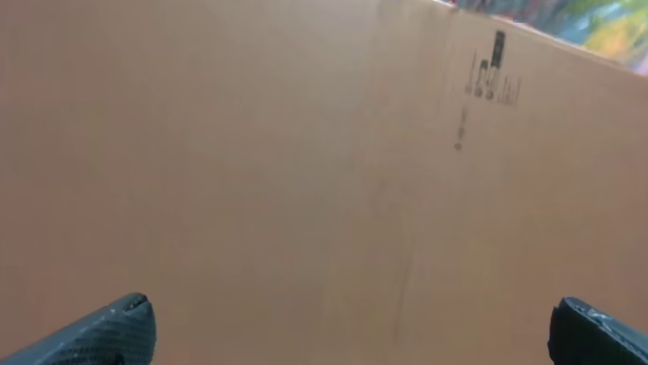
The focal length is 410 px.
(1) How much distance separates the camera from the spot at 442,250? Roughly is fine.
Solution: around 70 centimetres
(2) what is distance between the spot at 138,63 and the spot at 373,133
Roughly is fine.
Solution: around 36 centimetres
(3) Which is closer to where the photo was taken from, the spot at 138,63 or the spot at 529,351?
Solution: the spot at 138,63
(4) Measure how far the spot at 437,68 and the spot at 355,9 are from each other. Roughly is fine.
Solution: around 17 centimetres
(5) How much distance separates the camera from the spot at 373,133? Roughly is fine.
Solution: around 66 centimetres
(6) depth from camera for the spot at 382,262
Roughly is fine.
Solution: around 68 centimetres
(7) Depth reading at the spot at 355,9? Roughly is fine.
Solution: around 64 centimetres
